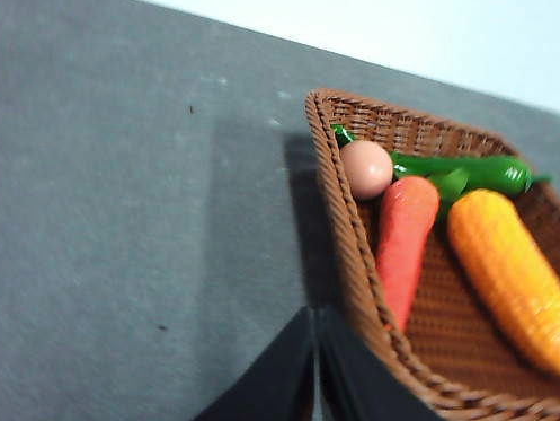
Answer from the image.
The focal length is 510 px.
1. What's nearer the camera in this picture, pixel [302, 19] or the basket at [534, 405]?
basket at [534, 405]
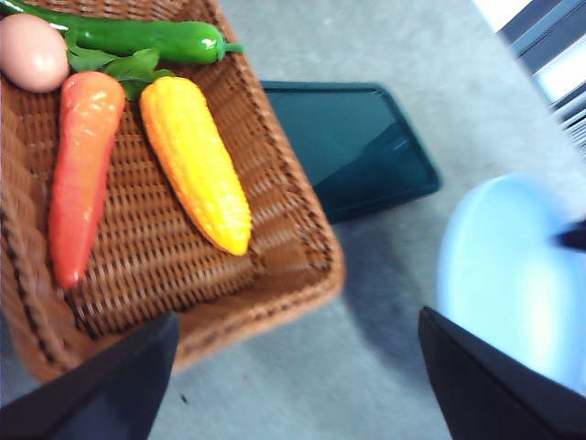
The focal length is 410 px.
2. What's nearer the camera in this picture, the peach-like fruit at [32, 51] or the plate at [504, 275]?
peach-like fruit
